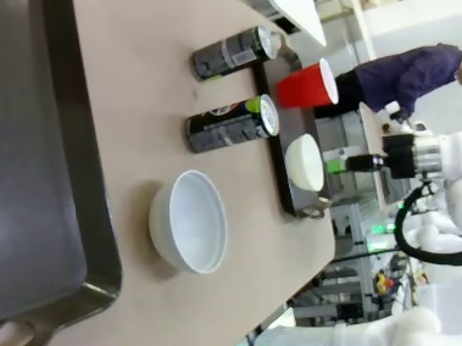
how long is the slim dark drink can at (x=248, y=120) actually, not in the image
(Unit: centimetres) I'd say 11.9 cm.
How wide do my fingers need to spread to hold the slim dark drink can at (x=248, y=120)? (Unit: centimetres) About 4.7 cm.
